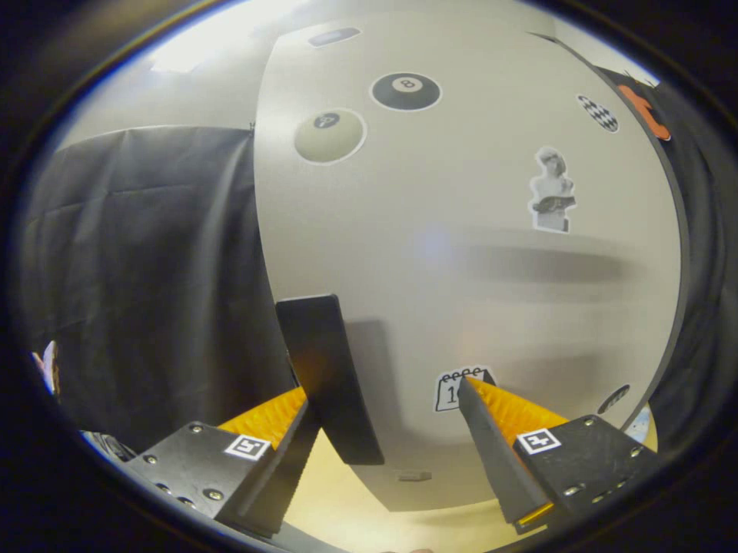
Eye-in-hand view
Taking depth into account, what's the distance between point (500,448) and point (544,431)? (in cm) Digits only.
2
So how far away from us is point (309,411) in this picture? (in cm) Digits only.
11
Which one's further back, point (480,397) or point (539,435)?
point (480,397)
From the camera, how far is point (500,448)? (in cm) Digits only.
7
